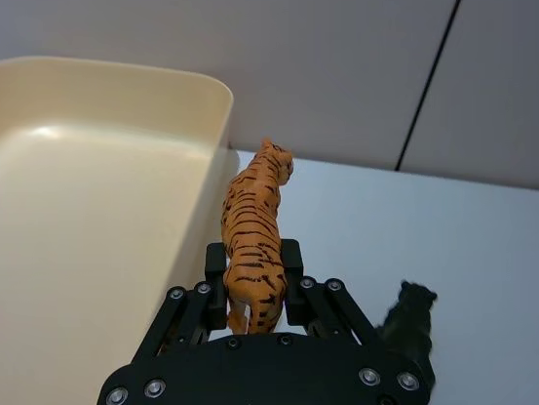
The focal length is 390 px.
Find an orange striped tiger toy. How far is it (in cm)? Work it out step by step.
Pixel: (254, 279)
Endpoints: (221, 234), (279, 237)
Size in the image = √((279 - 221)² + (237 - 234)²) = 58 px
Actual size ≈ 2.4 cm
Distance from the camera = focal length × actual size / size in the image = 390 × 2.4 / 58 = 16.1 cm
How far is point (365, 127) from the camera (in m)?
0.381
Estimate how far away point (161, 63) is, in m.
0.379
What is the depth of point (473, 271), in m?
0.305
